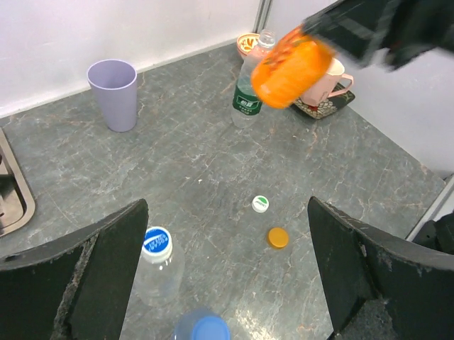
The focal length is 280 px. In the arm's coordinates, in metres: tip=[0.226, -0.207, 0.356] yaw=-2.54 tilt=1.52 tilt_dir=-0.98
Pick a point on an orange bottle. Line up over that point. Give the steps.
Orange bottle: at (300, 59)
Where the gripper would land: (194, 316)
Error right in the image ≈ 0.077 m
Error up in the image ≈ 0.186 m
Image right, in the arm's axes = (cos(yaw), sin(yaw)) = (cos(-2.54), sin(-2.54)) = (-0.824, -0.566)
Image up, in the arm's axes = (-sin(yaw), cos(yaw)) = (0.566, -0.824)
Move = error right × image right + error up × image up = 0.077 × (-0.824, -0.566) + 0.186 × (0.566, -0.824) = (0.042, -0.197) m
Target = tip + move = (0.226, -0.207) + (0.042, -0.197) = (0.268, -0.404) m
Length of the move = √(0.042² + (-0.197)²) = 0.201 m
Lined up before the move (within 0.02 m)? 0.201 ≥ 0.02, so no
